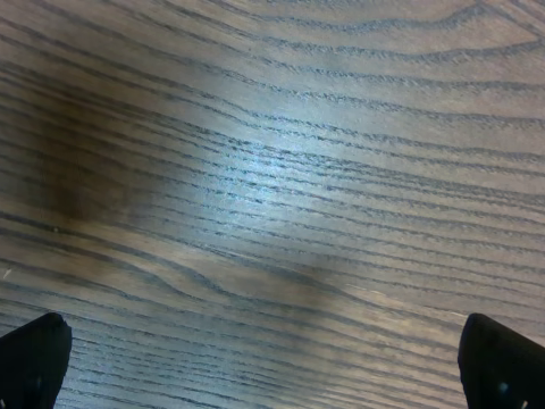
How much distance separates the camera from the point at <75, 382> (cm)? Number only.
13
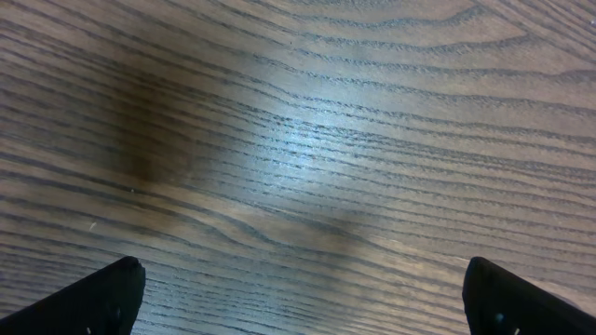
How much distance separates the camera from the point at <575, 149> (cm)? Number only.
17
